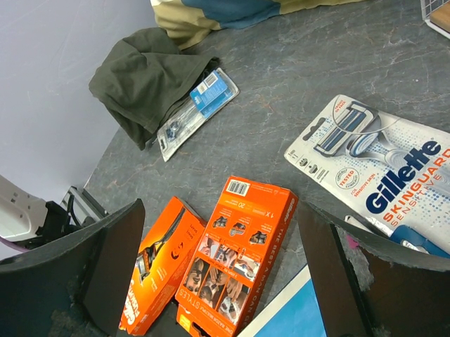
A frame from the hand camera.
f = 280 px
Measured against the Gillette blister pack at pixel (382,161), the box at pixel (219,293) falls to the left in the image.
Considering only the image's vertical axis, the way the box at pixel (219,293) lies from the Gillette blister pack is down.
